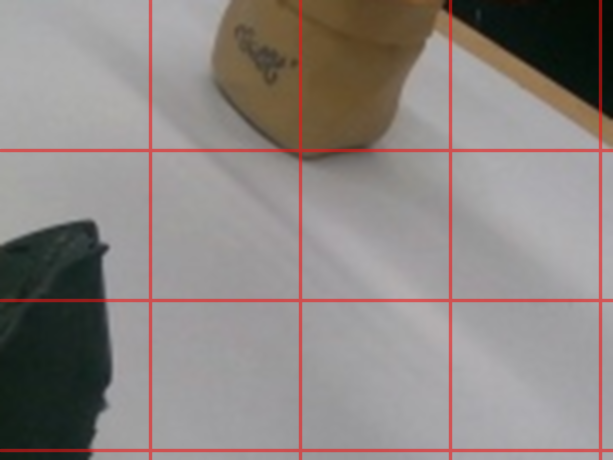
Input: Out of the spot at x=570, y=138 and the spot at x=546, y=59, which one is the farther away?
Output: the spot at x=546, y=59
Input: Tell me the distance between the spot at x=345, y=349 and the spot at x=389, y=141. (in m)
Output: 0.139 m
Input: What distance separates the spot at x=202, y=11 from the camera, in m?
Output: 0.388 m
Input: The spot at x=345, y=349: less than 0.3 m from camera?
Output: yes
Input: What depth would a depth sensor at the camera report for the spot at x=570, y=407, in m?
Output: 0.243 m
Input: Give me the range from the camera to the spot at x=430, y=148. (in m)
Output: 0.352 m
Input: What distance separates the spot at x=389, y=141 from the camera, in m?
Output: 0.345 m
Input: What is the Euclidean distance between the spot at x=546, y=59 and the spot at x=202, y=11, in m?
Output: 1.536 m
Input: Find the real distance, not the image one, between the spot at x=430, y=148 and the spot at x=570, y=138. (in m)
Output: 0.112 m
